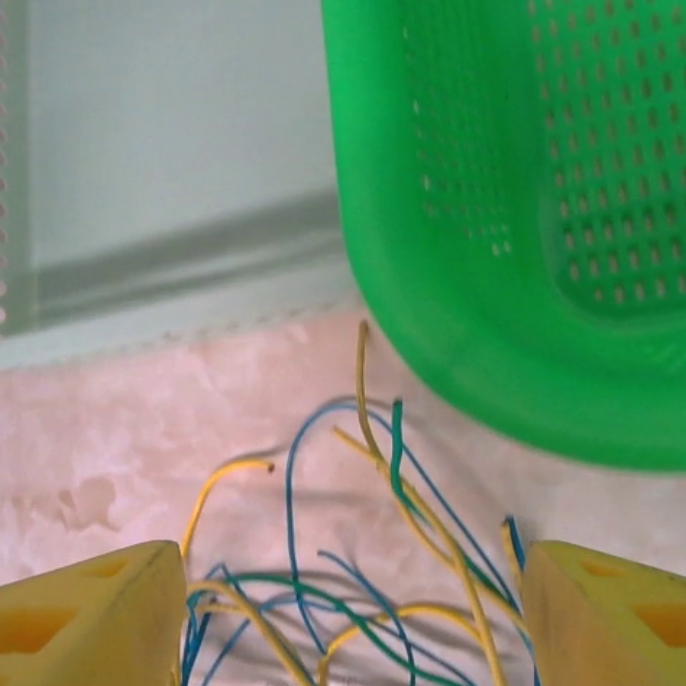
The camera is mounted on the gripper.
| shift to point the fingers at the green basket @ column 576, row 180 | right: 82 millimetres, then up: 39 millimetres |
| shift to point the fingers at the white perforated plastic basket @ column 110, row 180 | left: 127 millimetres, then up: 24 millimetres |
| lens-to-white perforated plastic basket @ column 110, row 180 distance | 301 millimetres |
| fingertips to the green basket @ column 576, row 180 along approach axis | 144 millimetres |
